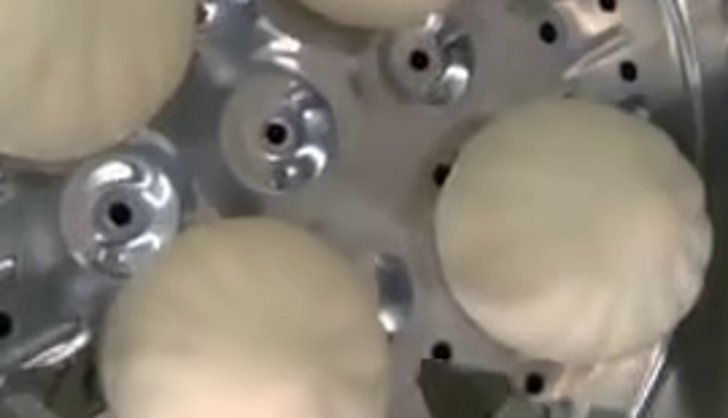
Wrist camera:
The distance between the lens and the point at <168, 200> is 242 mm.
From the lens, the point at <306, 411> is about 235 mm away.
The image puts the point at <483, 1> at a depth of 277 mm.
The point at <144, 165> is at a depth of 240 mm.
